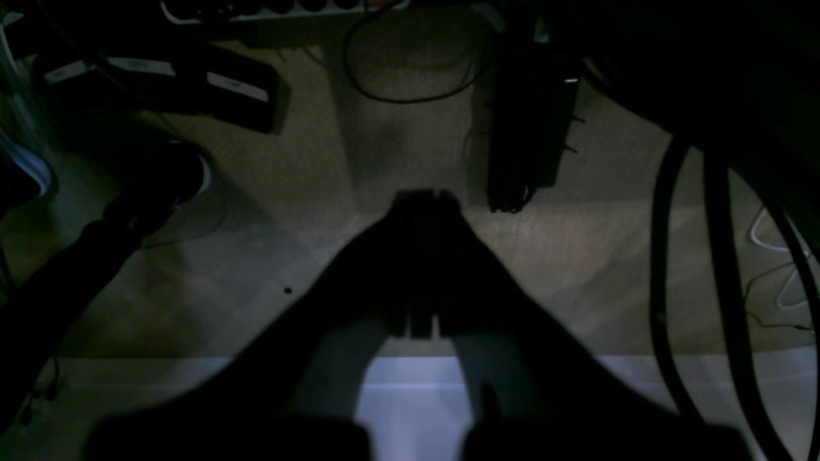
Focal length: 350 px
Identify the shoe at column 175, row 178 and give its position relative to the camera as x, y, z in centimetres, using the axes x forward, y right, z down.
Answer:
[65.8, -46.0, -10.6]
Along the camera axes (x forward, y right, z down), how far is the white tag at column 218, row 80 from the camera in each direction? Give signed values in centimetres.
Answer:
[55.6, -32.0, -24.6]
